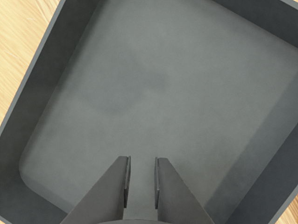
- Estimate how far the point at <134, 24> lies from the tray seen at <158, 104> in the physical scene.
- 2.9 inches.
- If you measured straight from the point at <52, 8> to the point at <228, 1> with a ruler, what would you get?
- 6.2 inches.
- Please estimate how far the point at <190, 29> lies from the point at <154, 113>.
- 3.1 inches.
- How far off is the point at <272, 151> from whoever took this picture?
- 6.5 inches.
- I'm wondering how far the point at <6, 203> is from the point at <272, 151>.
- 9.4 inches.
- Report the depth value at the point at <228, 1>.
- 5.9 inches.
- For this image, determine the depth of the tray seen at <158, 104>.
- 6.8 inches.
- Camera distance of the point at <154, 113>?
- 6.8 inches.
